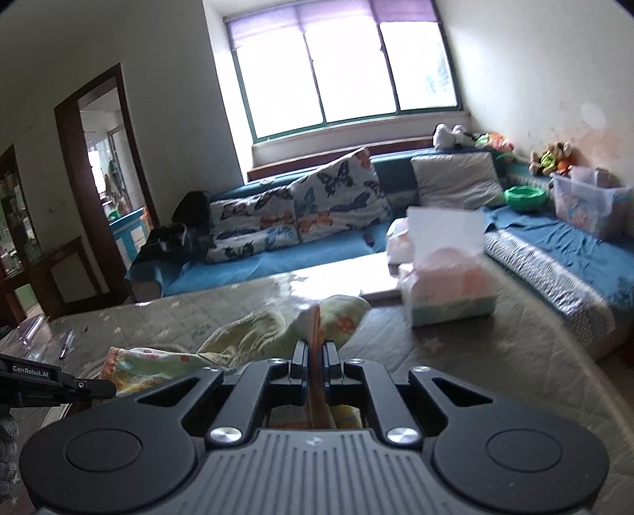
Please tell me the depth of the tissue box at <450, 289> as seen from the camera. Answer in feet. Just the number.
1
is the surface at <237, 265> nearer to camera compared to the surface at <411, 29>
yes
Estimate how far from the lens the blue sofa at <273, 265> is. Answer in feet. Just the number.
5
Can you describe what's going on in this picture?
A black gripper is holding part of a patterned cloth above a grey quilted tabletop in a living room. Behind the table is a corner sofa with cushions, with a few soft toys near one end. A large bright window lights the room, and a doorway opens on the left.
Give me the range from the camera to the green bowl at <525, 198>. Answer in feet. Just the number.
4
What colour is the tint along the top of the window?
The top of the window has a purple tint.
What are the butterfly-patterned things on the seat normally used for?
Resting or leaning against comfortably.
